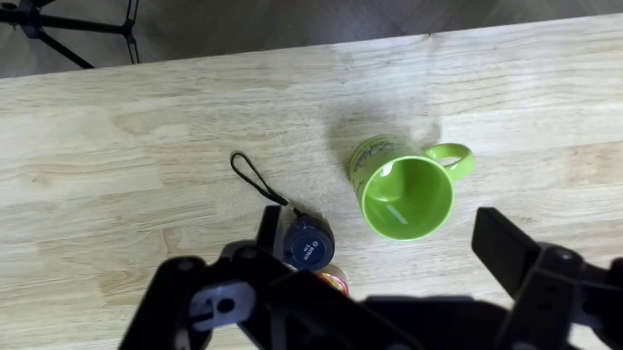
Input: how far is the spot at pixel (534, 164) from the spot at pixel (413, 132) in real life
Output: 6.0 inches
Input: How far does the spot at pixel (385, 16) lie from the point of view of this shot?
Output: 39.4 inches
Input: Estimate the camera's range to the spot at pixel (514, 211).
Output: 17.3 inches
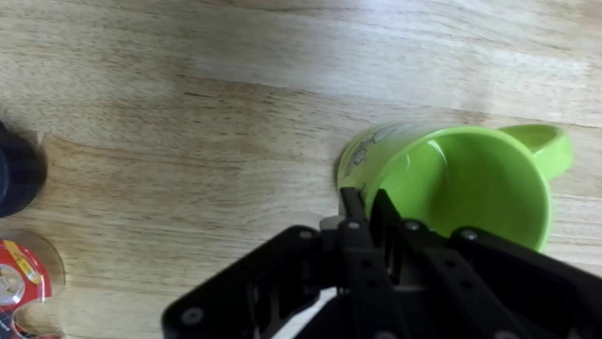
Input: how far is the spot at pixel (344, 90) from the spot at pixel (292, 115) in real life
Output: 1.6 inches
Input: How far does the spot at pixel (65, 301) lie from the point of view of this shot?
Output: 10.1 inches
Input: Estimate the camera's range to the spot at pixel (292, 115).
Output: 9.7 inches
